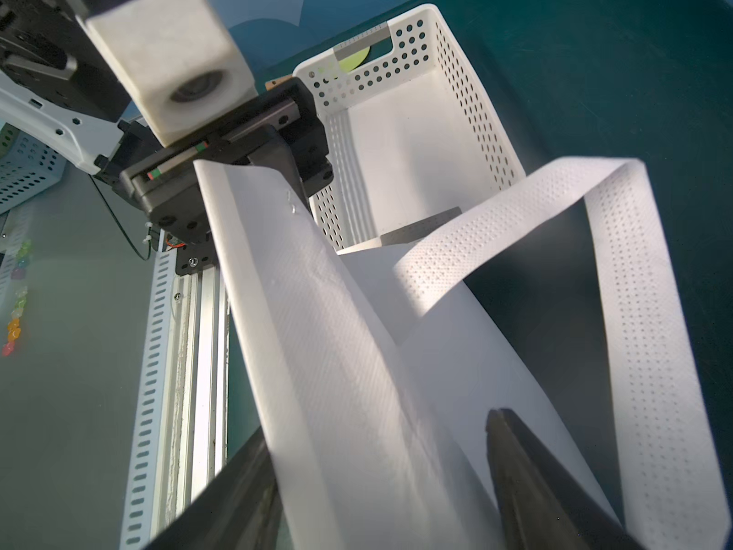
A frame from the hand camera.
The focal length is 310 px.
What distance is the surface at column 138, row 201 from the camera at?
14.9 centimeters
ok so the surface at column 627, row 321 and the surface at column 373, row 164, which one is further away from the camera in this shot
the surface at column 373, row 164
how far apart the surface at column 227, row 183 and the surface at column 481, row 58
48.9 centimeters
